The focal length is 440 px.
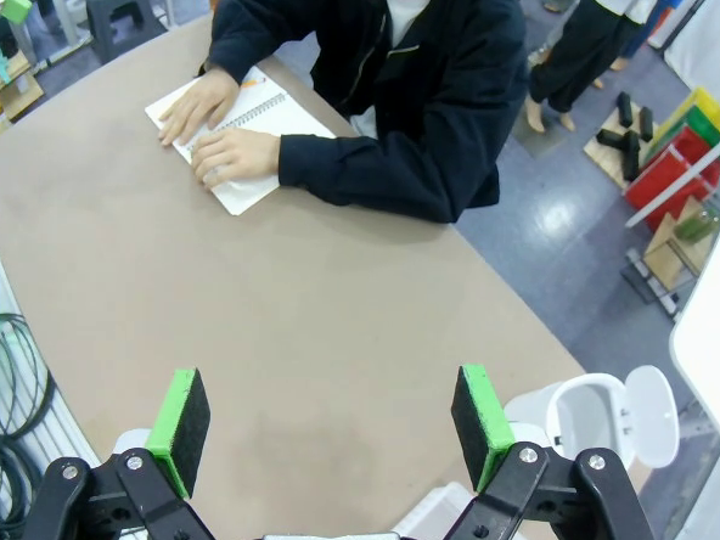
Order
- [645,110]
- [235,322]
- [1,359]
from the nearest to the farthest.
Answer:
1. [235,322]
2. [1,359]
3. [645,110]

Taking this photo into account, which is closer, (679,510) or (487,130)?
(487,130)

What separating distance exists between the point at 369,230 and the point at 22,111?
1.867 m

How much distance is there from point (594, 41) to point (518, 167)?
67.2 cm

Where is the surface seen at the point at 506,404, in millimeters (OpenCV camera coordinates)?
(200, 184, 564)

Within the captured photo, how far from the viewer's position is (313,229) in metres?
0.624

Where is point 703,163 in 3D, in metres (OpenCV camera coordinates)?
(1.366, -0.429, 1.350)

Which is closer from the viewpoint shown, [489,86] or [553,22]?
[489,86]

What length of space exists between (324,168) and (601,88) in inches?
96.62

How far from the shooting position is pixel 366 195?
0.609 metres

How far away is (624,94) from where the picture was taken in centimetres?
216.3

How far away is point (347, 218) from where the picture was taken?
63.9 cm

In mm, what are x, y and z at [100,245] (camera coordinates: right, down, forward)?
(-378, -37, 569)

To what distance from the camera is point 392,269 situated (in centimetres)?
61.8

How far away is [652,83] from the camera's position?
2429 mm

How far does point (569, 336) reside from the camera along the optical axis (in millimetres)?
1603

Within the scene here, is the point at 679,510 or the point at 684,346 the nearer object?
the point at 684,346

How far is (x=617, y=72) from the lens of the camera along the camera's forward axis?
238.2 cm

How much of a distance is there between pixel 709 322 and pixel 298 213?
80.0 centimetres

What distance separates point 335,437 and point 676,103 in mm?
3248

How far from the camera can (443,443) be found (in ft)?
1.750

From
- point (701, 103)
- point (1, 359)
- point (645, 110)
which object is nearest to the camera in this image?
point (1, 359)

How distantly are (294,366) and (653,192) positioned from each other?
1963 millimetres
